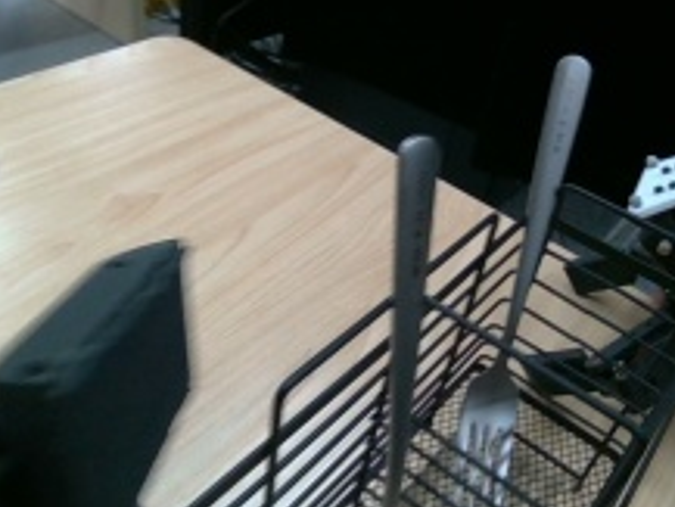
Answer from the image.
the camera and the grey handle at column 405, row 321 less than 38 cm apart? Reply YES or NO.
YES
What's the as-the-crow-flies distance from the grey handle at column 405, row 321 to the fork at column 505, row 384, in centimeters?
11.3 cm
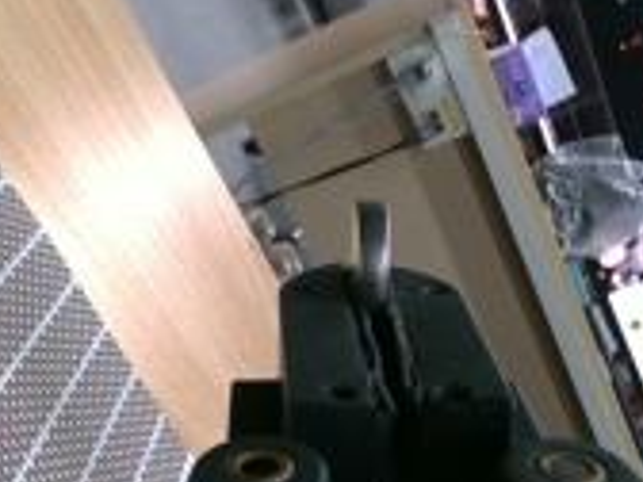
the camera and the spot at pixel column 235, row 265 less than 50 cm apart? Reply YES or NO.
YES
What's the as-the-crow-flies distance from the spot at pixel column 40, row 116 to the spot at pixel column 480, row 124, in centimeters?
130.6 cm
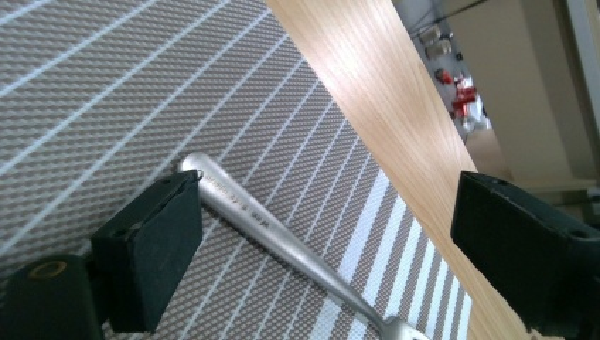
the camera and the spot at pixel column 371, row 225 less than 20 cm apart? Reply YES or NO.
YES
What's the as-the-crow-flies distance from the spot at pixel column 173, row 101 to the placemat at column 106, row 91, in centimeters?
1.9 cm
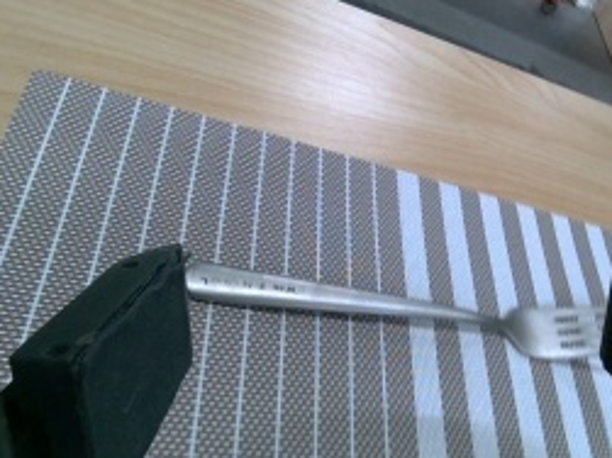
the camera and the silver fork at column 384, row 308 less than 48 cm apart? Reply YES or NO.
YES
What's the as-the-crow-flies distance from the spot at pixel column 106, row 305 to the striped placemat at column 323, row 429, in centimeters?
11.9 cm
